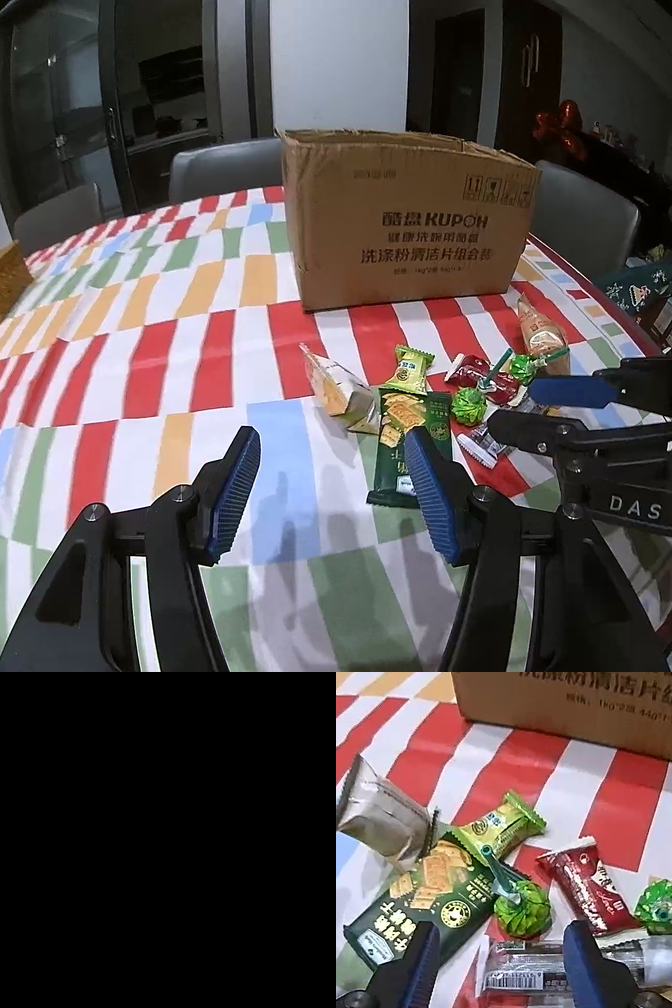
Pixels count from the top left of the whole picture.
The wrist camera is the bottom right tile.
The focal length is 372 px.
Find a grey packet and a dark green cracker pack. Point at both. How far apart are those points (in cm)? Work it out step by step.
Grey packet: pixel (382, 820), depth ~ 17.9 cm
Dark green cracker pack: pixel (424, 904), depth ~ 17.4 cm
Offset in the image plane ~ 4.6 cm
Depth offset = 17.9 - 17.4 = 0.5 cm
Distance = sqrt(offset in the image plane**2 + depth offset**2) = sqrt(4.6**2 + 0.5**2) = 4.6 cm
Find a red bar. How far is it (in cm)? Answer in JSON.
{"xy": [586, 886], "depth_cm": 16.4}
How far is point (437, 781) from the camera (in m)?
0.238
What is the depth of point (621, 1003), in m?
0.076
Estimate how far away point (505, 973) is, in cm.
14.7
